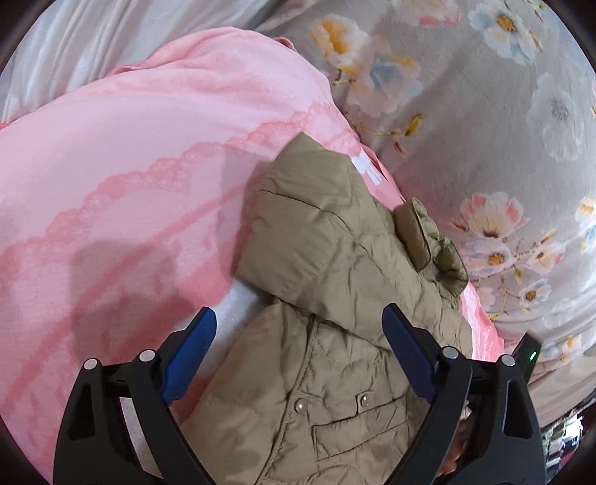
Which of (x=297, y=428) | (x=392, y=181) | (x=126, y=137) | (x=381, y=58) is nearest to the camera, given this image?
(x=297, y=428)

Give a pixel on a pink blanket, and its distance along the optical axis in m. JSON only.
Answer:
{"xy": [130, 168], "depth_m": 0.176}

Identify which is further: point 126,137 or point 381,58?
point 381,58

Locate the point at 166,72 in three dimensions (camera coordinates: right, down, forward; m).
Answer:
(-0.201, -0.259, 0.234)

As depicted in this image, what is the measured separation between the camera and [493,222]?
0.439 meters

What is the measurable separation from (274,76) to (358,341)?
0.413 meters

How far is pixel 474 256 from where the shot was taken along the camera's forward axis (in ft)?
1.818

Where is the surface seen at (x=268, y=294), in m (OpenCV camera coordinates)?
(-0.028, 0.049, 0.211)

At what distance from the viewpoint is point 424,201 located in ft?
1.787

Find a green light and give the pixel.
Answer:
(529, 354)

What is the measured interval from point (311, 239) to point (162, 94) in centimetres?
29.2

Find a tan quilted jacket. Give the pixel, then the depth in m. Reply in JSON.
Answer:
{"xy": [335, 299], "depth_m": 0.174}

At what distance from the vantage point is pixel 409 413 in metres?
0.177

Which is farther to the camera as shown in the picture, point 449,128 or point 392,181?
point 392,181

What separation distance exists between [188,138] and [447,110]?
0.505m

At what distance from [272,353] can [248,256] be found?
0.081 m

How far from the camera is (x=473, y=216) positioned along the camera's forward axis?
1.531 ft

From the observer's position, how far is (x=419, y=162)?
0.488 meters

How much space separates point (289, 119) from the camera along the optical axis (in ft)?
1.095

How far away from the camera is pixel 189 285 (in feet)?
0.553
